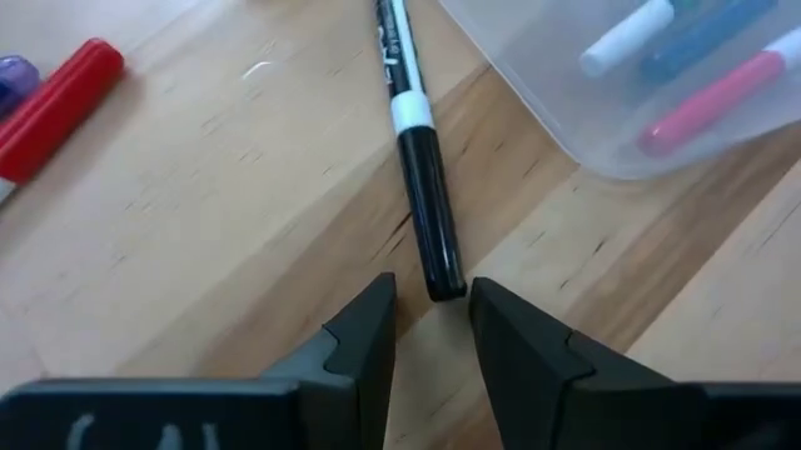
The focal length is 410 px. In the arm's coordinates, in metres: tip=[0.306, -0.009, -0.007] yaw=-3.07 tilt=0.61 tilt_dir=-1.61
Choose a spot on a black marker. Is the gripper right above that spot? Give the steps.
Black marker: at (413, 119)
Spot straight below the gripper: (441, 300)
Offset right in the image ≈ -0.009 m
Offset up in the image ≈ 0.045 m
Image right, in the arm's axes = (cos(yaw), sin(yaw)) = (cos(-3.07), sin(-3.07)) = (-0.997, -0.072)
Image up, in the arm's axes = (-sin(yaw), cos(yaw)) = (0.072, -0.997)
Move = offset right · image right + offset up · image up = -0.009 · (-0.997, -0.072) + 0.045 · (0.072, -0.997) = (0.012, -0.044) m
Target = tip + move = (0.306, -0.009) + (0.012, -0.044) = (0.318, -0.053) m
Distance to move = √(0.012² + (-0.044)²) = 0.046 m
Lined up (within 0.02 m)? 0.046 ≥ 0.02, so no
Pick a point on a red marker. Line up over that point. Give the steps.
Red marker: at (38, 129)
Spot straight below the gripper: (441, 300)
Offset right in the image ≈ -0.108 m
Offset up in the image ≈ 0.043 m
Image right, in the arm's axes = (cos(yaw), sin(yaw)) = (cos(-3.07), sin(-3.07)) = (-0.997, -0.072)
Image up, in the arm's axes = (-sin(yaw), cos(yaw)) = (0.072, -0.997)
Move = offset right · image right + offset up · image up = -0.108 · (-0.997, -0.072) + 0.043 · (0.072, -0.997) = (0.111, -0.035) m
Target = tip + move = (0.306, -0.009) + (0.111, -0.035) = (0.417, -0.044) m
Distance to move = √(0.111² + (-0.035)²) = 0.116 m
Lined up already (within 0.02 m)? 0.116 ≥ 0.02, so no
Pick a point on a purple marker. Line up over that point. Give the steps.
Purple marker: at (23, 81)
Spot straight below the gripper: (441, 300)
Offset right in the image ≈ -0.114 m
Offset up in the image ≈ 0.056 m
Image right, in the arm's axes = (cos(yaw), sin(yaw)) = (cos(-3.07), sin(-3.07)) = (-0.997, -0.072)
Image up, in the arm's axes = (-sin(yaw), cos(yaw)) = (0.072, -0.997)
Move = offset right · image right + offset up · image up = -0.114 · (-0.997, -0.072) + 0.056 · (0.072, -0.997) = (0.118, -0.048) m
Target = tip + move = (0.306, -0.009) + (0.118, -0.048) = (0.424, -0.057) m
Distance to move = √(0.118² + (-0.048)²) = 0.127 m
Lined up already (within 0.02 m)? 0.127 ≥ 0.02, so no
